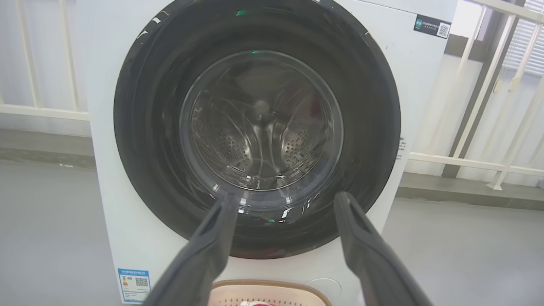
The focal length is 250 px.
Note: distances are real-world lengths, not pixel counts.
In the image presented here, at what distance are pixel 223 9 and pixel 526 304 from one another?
124.7cm

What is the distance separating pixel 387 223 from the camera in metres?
1.160

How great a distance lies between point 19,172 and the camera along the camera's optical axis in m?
1.264

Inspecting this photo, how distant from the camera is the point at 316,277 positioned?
0.592 m

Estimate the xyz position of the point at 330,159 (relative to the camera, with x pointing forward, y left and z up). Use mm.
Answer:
(510, -122, -15)

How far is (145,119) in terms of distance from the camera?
43.7cm

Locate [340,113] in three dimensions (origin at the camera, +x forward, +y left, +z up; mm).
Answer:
(458, -126, 71)

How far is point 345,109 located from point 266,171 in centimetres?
20.6

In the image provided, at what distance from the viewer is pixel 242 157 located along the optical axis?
533 millimetres

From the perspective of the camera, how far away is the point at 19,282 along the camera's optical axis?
0.654 meters

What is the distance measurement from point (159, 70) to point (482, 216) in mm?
1744

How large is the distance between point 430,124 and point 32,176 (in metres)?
2.214

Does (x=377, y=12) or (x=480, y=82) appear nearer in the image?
(x=377, y=12)

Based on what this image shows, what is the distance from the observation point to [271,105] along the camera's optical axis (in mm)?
482

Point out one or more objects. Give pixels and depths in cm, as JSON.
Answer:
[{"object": "white railing", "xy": [522, 83], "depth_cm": 135.4}, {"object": "perforated steel drum", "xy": [259, 135], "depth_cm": 51.1}]

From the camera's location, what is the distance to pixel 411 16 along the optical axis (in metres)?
0.425

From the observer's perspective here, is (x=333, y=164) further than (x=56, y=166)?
No
